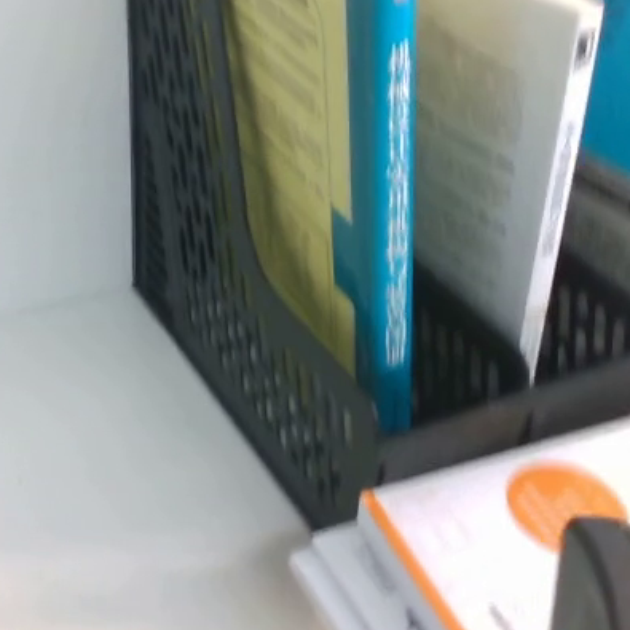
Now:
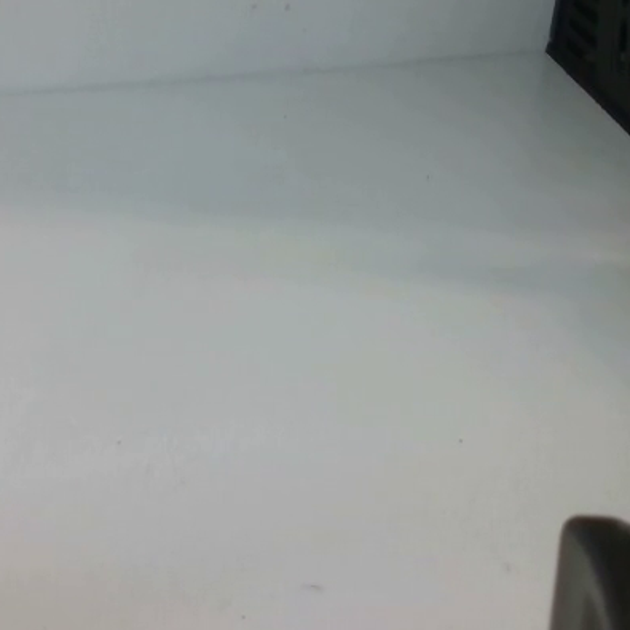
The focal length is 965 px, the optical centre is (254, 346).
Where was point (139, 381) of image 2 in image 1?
out of view
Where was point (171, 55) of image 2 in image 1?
out of view
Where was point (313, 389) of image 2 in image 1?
out of view
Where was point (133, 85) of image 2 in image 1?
out of view
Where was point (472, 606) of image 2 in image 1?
out of view
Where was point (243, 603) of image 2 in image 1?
out of view
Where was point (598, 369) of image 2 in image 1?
out of view
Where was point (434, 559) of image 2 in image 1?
out of view
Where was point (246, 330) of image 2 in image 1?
out of view
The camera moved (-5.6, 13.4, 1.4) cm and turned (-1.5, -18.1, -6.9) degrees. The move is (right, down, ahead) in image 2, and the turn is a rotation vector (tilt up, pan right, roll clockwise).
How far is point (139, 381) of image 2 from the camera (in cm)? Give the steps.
Same point in image 1: out of view, so can't triangulate
Estimated depth ≈ 36.2 cm
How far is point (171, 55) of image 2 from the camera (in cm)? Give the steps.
Same point in image 1: out of view, so can't triangulate
Estimated depth ≈ 56.2 cm
